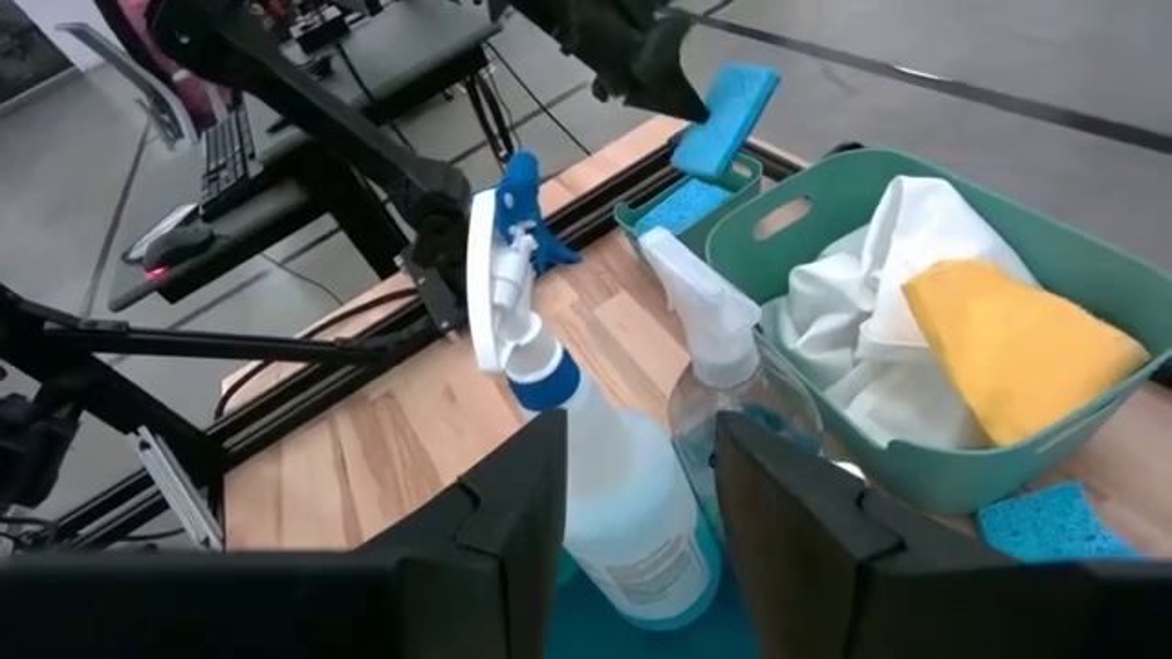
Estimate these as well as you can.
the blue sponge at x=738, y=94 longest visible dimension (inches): 4.5
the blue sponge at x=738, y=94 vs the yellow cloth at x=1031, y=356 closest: yellow cloth
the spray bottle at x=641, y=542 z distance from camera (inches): 12.7
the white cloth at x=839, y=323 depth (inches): 17.8
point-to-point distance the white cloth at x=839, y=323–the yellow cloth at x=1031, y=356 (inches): 4.8
